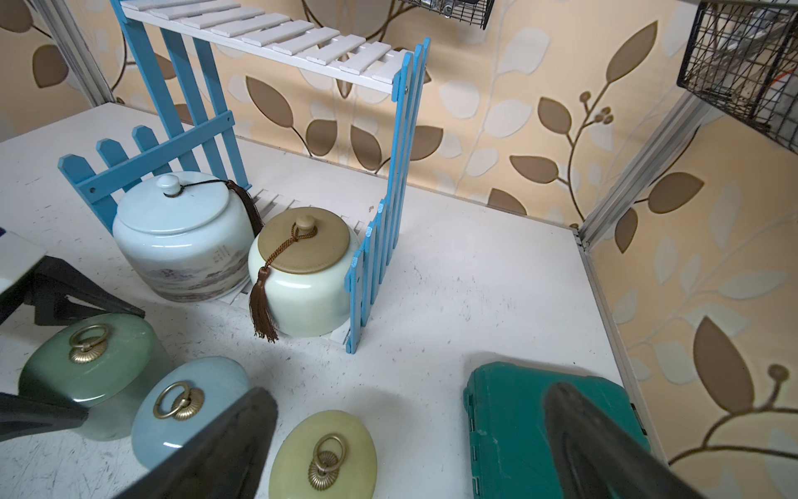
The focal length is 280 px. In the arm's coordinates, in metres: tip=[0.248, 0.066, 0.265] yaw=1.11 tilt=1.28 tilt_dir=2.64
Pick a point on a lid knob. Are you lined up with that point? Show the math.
Lid knob: pixel (167, 181)
Spot straight below the gripper: (372, 490)
Offset right in the image ≈ -0.241 m
Offset up in the image ≈ 0.215 m
Image right, in the arm's axes = (cos(yaw), sin(yaw)) = (cos(1.11), sin(1.11)) = (0.445, 0.896)
Image up, in the arm's axes = (-sin(yaw), cos(yaw)) = (-0.896, 0.445)
Move = offset right × image right + offset up × image up = -0.241 × (0.445, 0.896) + 0.215 × (-0.896, 0.445) = (-0.300, -0.120) m
New position = tip + move = (0.248, 0.066) + (-0.300, -0.120) = (-0.052, -0.054) m
Distance to move = √((-0.300)² + (-0.120)²) = 0.323 m
Lined up (within 0.02 m)? 0.323 ≥ 0.02, so no
